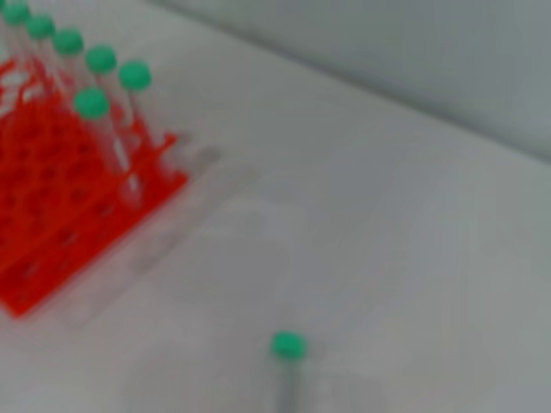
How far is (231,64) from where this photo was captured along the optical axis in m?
0.555

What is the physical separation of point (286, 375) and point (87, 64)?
0.252 metres

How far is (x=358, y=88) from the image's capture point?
52.2 cm

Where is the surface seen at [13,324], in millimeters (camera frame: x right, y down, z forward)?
(-185, 81, 363)

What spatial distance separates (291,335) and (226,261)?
0.255ft

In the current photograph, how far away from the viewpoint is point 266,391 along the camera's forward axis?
1.076 ft

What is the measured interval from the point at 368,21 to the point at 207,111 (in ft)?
0.566

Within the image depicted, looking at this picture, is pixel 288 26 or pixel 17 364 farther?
pixel 288 26

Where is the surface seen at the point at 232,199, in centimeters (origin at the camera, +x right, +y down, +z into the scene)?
(-4.0, -0.7, 42.9)

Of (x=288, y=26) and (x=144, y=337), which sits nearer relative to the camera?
(x=144, y=337)

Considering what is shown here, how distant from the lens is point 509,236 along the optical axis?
0.399m

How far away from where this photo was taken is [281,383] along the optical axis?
33.0cm

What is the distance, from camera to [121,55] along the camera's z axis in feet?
1.878

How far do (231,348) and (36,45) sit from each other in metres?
0.287

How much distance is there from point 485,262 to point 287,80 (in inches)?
10.54

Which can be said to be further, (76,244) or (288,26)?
(288,26)

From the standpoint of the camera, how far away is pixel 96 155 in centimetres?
40.8

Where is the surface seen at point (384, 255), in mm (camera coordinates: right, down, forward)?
(77, 36, 390)

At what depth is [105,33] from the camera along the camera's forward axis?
0.602m

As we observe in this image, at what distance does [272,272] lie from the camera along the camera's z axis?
383 mm

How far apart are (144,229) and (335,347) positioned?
0.175 meters
